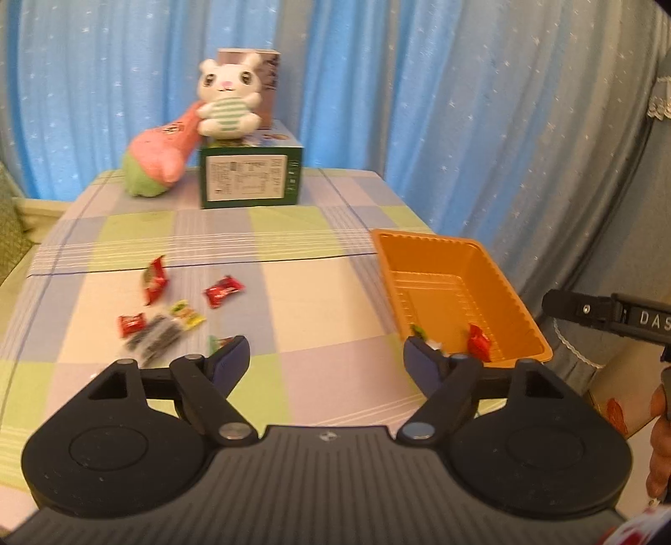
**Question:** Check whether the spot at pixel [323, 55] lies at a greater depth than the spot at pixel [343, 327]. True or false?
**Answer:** true

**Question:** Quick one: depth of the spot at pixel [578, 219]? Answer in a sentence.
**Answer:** The estimated depth of the spot at pixel [578, 219] from the camera is 1.004 meters.

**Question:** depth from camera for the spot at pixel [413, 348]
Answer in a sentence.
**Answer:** The spot at pixel [413, 348] lies at roughly 0.125 meters from the camera.

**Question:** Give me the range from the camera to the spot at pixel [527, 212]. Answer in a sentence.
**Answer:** The image puts the spot at pixel [527, 212] at a depth of 1.008 meters.

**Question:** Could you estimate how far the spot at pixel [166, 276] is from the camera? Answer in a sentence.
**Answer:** From the lens, the spot at pixel [166, 276] is about 0.404 meters away.

